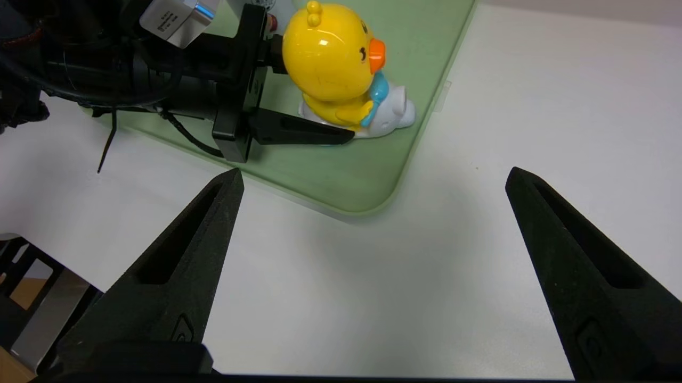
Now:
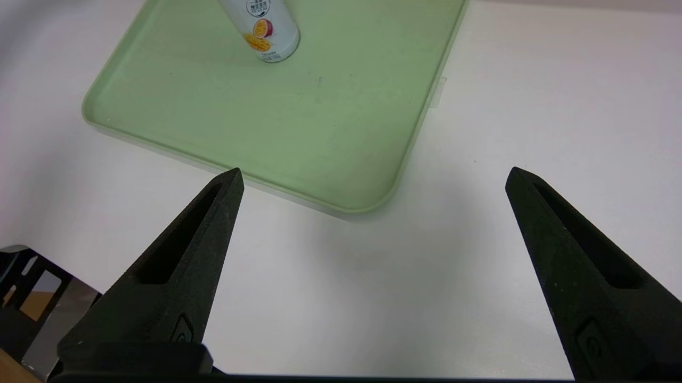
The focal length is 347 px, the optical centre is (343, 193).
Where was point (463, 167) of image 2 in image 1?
[465, 173]
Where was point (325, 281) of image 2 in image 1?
[324, 281]
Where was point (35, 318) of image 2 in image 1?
[25, 306]
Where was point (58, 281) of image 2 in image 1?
[50, 270]
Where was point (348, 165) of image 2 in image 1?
[350, 166]
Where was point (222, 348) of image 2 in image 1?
[220, 346]
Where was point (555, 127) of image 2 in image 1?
[557, 137]
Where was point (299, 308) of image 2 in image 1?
[297, 308]
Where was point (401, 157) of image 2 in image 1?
[403, 161]
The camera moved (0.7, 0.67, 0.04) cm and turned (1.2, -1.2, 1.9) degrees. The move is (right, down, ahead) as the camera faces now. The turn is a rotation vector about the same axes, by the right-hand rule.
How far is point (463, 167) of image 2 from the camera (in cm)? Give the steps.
Same point in image 1: (465, 173)
Lens distortion: small
Without the rotation = (465, 173) rotated by (-1.2, 1.2, -1.9) degrees = (472, 176)
Parallax in x = 472 - 463 = 9 px, too small to triangulate
Depth by eye ≈ 26.1 cm
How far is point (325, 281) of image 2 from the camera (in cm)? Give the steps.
Same point in image 1: (324, 281)
Lens distortion: small
Without the rotation = (324, 281) rotated by (-1.2, 1.2, -1.9) degrees = (334, 289)
Parallax in x = 334 - 325 = 9 px, too small to triangulate
Depth by eye ≈ 26.1 cm
